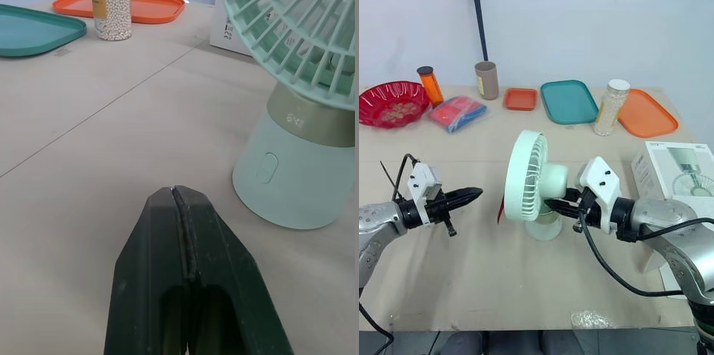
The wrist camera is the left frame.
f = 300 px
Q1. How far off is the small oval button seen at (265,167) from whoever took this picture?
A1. 0.191 metres.

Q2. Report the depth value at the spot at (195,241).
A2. 0.066 metres.

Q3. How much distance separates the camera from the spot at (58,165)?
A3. 0.227 metres.

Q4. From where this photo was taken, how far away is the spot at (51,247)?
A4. 0.172 metres.

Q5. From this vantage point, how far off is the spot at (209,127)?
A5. 0.281 metres.

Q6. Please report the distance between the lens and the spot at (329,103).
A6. 0.133 metres.

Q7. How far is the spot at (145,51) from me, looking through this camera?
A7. 0.412 metres.

